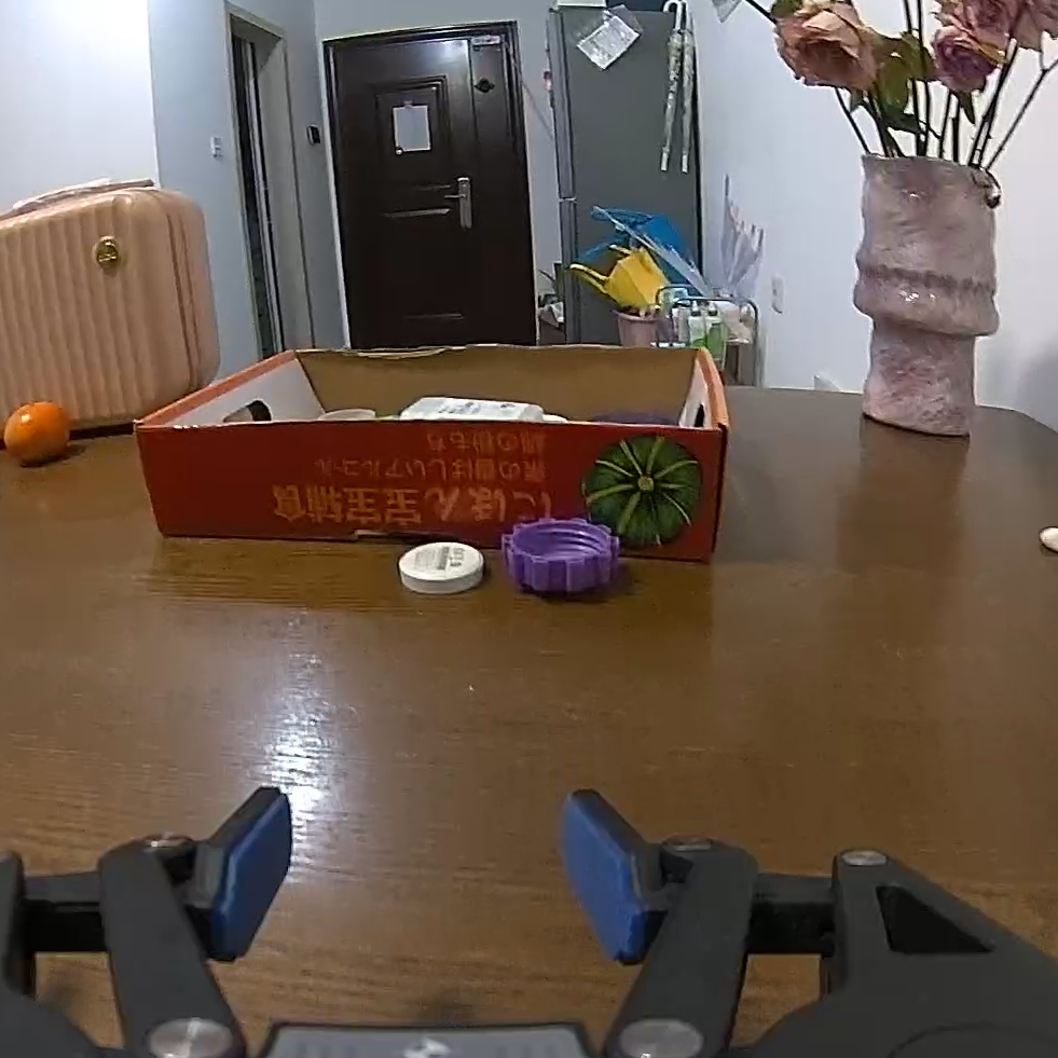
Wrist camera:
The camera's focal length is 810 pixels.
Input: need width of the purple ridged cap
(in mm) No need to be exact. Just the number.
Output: 54
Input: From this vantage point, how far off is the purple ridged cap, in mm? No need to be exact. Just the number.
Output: 366
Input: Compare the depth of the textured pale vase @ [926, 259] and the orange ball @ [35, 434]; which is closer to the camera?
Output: textured pale vase
